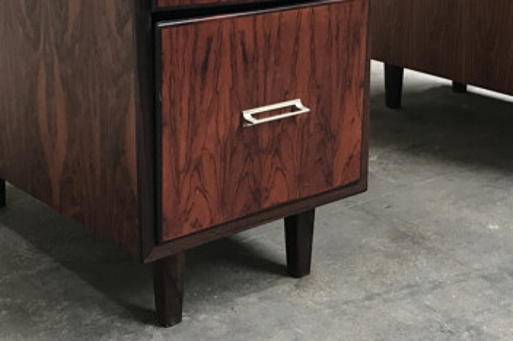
From where the picture was taken, the spot at pixel x=244, y=115 is about 2.15 m away.
From where the picture was taken, the drawer front at x=260, y=110 is about 2.16 m away.
From where the picture was taken, the spot at pixel x=286, y=32 is about 2.17 m away.
From where the picture was taken, the spot at pixel x=108, y=214 is about 2.17 m away.
From where the picture was taken, the spot at pixel x=12, y=45 is about 2.34 m away.
Between the spot at pixel x=286, y=32 and the drawer front at x=260, y=110, the distance is 0.11 m.
From the spot at pixel x=244, y=115 to the spot at pixel x=108, y=214 it is 0.24 m.
